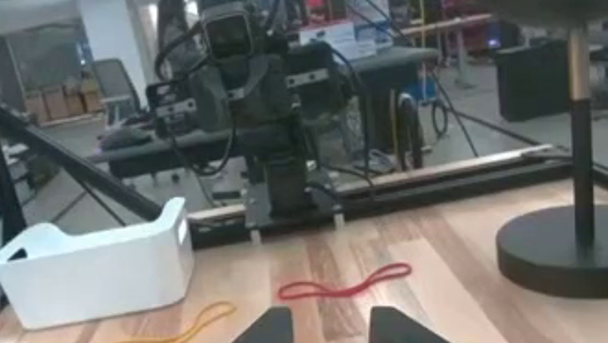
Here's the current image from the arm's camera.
Which sits further from the lens, the point at x=601, y=297 or the point at x=175, y=314?
=> The point at x=175, y=314
Which sits further from the lens, the point at x=142, y=307 or the point at x=570, y=189?
=> The point at x=570, y=189
Which sits further from the lens, the point at x=559, y=233 or the point at x=111, y=153?
=> The point at x=111, y=153
